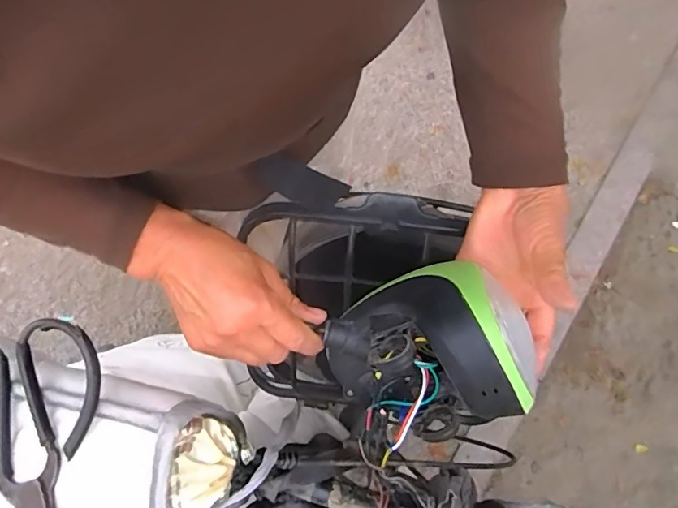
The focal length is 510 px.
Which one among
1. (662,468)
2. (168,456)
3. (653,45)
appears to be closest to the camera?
(168,456)

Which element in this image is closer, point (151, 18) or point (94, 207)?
point (151, 18)

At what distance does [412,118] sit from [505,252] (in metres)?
1.121

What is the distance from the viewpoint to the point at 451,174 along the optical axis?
1.393 meters

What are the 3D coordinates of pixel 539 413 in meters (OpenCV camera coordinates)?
(0.497, 0.395, 1.240)

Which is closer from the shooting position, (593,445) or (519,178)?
(519,178)

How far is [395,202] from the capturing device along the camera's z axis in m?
0.468

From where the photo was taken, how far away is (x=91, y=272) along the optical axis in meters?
1.346

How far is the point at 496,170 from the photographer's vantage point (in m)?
0.388

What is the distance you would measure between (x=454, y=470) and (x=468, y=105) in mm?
302

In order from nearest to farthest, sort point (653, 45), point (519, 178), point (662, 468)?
point (519, 178)
point (662, 468)
point (653, 45)

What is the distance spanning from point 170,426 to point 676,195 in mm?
1534

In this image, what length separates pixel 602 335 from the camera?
1350 mm

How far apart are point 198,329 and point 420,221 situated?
21.3 cm

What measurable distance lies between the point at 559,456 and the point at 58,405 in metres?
1.221

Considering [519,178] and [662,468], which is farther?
[662,468]

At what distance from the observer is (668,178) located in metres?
1.445

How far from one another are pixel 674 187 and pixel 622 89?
16.72 inches

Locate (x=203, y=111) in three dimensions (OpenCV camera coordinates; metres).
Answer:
(-0.062, -0.066, 0.235)

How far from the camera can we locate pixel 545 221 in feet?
1.146

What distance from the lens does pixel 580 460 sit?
1227 mm

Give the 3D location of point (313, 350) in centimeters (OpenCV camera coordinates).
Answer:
(-1.9, 7.2, 38.0)

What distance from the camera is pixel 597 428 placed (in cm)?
126.0
